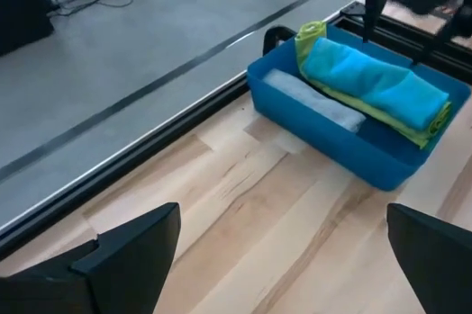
Q1. If you counted objects on each side of the photo's vertical midline, which side's count, left or right, would include the turquoise towel located at (384, 84)?
A) right B) left
A1. A

Q2. In a left-right mirrored copy of this photo, which side shows the turquoise towel located at (384, 84), right or left?
A) right B) left
A2. B

